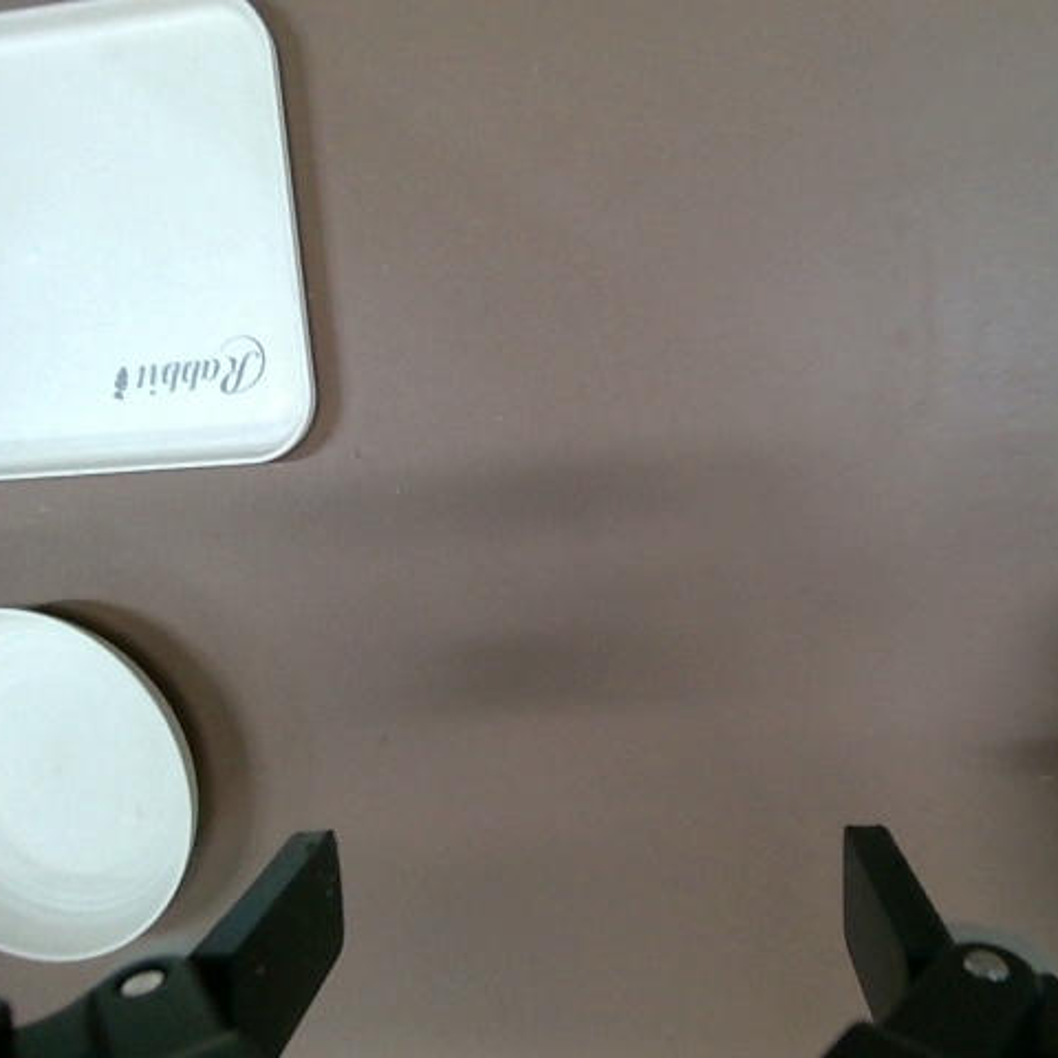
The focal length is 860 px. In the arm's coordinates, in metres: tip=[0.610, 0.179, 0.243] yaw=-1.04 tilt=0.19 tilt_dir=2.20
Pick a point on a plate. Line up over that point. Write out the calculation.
Plate: at (67, 787)
Where the gripper would land: (716, 591)
Error right in the image ≈ -0.364 m
Error up in the image ≈ -0.120 m
Image right, in the arm's axes = (cos(yaw), sin(yaw)) = (cos(-1.04), sin(-1.04)) = (0.506, -0.862)
Image up, in the arm's axes = (-sin(yaw), cos(yaw)) = (0.862, 0.506)
Move = error right · image right + error up · image up = -0.364 · (0.506, -0.862) + (-0.120) · (0.862, 0.506) = (-0.288, 0.253) m
Target = tip + move = (0.610, 0.179) + (-0.288, 0.253) = (0.322, 0.432) m
Distance to move = √((-0.288)² + 0.253²) = 0.383 m
Lined up to begin with (within 0.02 m)? 0.383 ≥ 0.02, so no
